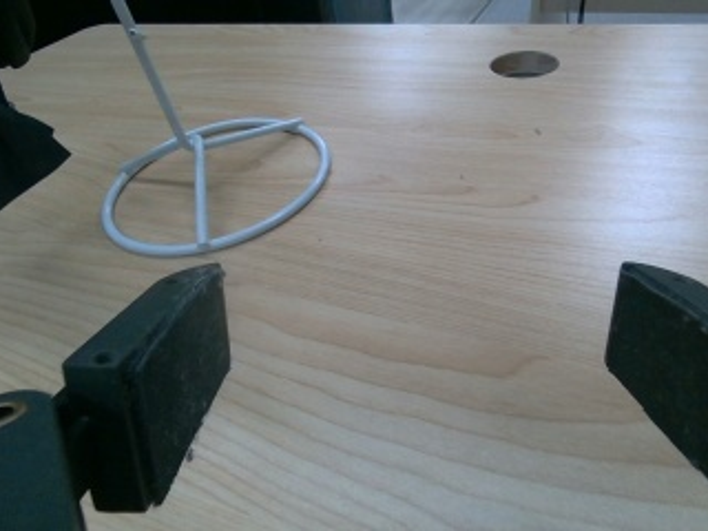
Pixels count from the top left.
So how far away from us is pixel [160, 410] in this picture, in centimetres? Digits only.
7.2
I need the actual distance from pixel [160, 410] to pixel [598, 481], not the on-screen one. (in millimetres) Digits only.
129
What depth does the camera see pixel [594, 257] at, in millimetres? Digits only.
202
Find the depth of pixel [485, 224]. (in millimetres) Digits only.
228
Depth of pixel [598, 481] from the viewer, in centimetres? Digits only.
13.9
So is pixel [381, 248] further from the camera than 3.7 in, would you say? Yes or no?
Yes.
